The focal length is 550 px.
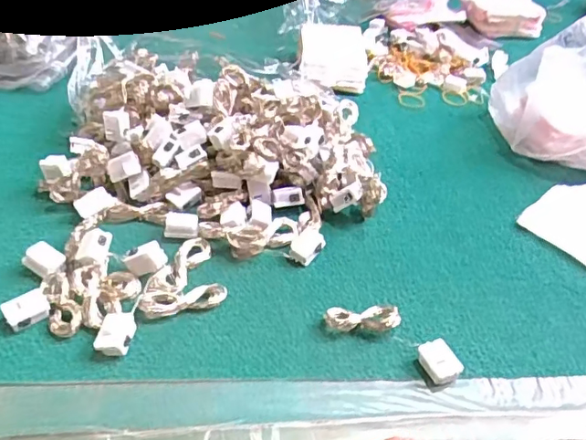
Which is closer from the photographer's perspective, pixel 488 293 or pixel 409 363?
pixel 409 363

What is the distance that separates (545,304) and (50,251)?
39.0cm

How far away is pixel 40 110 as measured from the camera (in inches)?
23.01

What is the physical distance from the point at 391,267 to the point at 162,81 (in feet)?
0.91

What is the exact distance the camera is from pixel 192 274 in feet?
1.41

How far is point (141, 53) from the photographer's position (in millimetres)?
567

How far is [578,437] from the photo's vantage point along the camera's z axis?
0.36 m

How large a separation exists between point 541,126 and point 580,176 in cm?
6.7

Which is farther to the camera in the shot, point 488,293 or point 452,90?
point 452,90

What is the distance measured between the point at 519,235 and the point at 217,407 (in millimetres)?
314

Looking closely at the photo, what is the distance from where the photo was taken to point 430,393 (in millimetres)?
371

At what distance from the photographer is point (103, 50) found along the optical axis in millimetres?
607

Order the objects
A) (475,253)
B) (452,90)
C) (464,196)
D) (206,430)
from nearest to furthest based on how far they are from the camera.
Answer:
(206,430), (475,253), (464,196), (452,90)

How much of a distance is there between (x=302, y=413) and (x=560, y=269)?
0.27 m

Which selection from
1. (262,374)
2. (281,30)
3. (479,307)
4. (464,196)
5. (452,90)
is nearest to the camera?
(262,374)

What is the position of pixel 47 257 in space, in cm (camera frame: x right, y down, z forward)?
(-18.4, 2.8, 41.1)

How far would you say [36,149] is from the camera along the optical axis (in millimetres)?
539

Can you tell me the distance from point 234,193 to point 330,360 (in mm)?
171

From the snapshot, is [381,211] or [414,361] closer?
[414,361]

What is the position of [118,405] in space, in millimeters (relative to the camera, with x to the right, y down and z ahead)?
(-110, 117, 345)

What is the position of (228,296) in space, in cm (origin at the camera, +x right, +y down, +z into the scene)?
(-4.9, 5.8, 41.6)

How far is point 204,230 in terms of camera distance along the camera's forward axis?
0.45 meters

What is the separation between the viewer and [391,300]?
0.43 m
